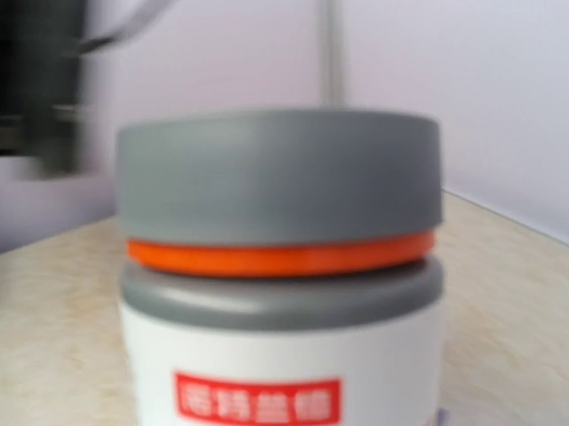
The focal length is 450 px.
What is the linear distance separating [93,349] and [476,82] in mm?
635

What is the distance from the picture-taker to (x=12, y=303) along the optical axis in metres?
0.543

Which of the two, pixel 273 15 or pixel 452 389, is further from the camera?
pixel 273 15

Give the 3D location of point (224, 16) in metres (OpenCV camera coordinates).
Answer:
(-0.099, -0.351, 0.765)

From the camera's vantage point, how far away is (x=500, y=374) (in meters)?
0.380

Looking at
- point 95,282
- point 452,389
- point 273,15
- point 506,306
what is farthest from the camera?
point 273,15

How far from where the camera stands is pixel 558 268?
50.6 cm

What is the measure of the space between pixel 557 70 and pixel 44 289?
74.0 centimetres

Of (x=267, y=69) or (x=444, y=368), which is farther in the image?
(x=267, y=69)

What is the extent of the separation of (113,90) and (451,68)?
1.800 ft

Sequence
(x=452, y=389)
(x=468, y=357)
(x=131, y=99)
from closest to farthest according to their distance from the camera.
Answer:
(x=452, y=389) < (x=468, y=357) < (x=131, y=99)

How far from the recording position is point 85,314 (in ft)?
1.688

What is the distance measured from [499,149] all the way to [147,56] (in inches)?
22.99

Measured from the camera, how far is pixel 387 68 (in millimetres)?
799

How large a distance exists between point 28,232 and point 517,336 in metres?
0.736

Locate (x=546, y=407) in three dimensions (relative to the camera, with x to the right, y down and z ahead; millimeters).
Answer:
(230, 168, 340)

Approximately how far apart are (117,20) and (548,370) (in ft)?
2.451

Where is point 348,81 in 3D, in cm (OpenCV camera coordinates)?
(14.0, -27.4, 91.2)

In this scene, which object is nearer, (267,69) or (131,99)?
(131,99)

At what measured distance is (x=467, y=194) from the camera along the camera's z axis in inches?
28.67

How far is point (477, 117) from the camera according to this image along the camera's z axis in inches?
26.01

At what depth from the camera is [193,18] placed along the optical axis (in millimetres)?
737

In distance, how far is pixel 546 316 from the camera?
0.438m
